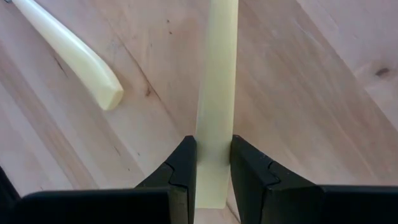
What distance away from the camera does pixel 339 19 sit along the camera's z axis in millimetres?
93

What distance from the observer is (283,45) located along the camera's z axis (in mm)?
102

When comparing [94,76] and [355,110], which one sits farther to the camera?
[94,76]

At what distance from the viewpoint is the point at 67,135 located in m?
0.161

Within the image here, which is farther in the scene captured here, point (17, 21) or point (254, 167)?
point (17, 21)

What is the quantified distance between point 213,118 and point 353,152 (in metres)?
0.070

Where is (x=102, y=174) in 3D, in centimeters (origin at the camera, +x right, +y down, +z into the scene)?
(-7.4, 4.8, 15.7)

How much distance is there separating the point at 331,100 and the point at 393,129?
2.8cm

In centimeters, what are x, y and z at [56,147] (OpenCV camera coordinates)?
(-11.8, 2.9, 16.8)

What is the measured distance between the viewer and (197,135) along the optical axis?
0.102 metres

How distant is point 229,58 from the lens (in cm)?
10.2

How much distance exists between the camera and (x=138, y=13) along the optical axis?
0.123m

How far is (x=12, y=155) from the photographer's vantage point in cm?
19.0

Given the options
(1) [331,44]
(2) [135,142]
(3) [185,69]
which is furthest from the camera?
(2) [135,142]

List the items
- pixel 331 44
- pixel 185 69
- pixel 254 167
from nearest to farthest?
pixel 254 167 < pixel 331 44 < pixel 185 69

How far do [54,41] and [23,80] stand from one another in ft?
0.182

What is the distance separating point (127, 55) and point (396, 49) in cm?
13.6

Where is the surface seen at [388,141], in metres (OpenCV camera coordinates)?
(0.087, 0.013, 0.095)

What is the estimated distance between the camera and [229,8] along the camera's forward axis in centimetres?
10.2

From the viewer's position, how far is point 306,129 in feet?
0.346

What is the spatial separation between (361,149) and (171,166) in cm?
9.2

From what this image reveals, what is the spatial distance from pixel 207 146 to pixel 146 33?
7.7 centimetres

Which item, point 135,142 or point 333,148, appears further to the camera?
point 135,142
